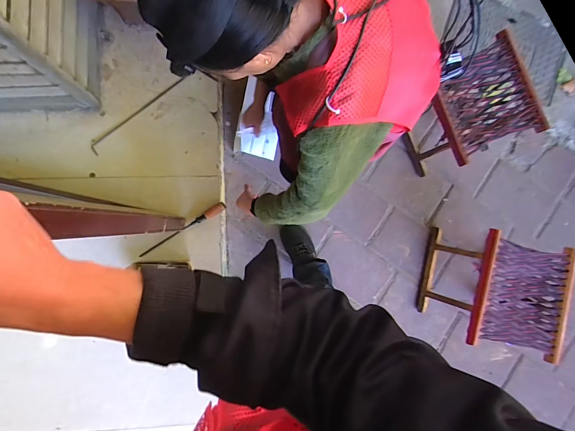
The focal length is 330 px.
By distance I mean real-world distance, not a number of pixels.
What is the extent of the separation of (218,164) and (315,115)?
0.597 m

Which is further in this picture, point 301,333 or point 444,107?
point 444,107

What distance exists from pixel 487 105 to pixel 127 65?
123.6 cm

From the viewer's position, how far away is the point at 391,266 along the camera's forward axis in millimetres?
1409

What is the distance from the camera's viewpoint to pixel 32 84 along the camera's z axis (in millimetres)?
908

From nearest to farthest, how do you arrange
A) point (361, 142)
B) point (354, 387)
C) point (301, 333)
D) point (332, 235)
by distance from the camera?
point (354, 387) < point (301, 333) < point (361, 142) < point (332, 235)

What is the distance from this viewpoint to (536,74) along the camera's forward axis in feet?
5.222

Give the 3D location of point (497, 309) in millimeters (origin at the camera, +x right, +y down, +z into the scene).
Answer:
(642, 287, 1002)

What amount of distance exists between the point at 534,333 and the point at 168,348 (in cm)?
112.3

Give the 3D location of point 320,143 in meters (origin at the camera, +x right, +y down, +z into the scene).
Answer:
(0.065, -0.141, 0.640)

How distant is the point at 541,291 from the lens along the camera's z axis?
3.355ft

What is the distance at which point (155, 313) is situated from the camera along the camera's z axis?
0.773 feet

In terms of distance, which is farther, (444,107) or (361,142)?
(444,107)

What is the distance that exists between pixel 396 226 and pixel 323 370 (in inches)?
49.44

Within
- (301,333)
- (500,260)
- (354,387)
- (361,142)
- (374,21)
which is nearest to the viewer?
(354,387)

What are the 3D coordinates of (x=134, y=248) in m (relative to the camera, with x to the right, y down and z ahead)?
(-0.501, 0.109, 1.073)

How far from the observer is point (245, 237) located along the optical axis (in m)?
1.321

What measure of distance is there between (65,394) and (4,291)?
1.153m

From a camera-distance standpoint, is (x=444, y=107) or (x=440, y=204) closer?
(x=444, y=107)

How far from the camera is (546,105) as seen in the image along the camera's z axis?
5.125 ft

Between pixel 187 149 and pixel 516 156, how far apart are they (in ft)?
4.969

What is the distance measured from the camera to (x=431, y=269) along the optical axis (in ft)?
4.577

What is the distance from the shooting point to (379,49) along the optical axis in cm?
57.8
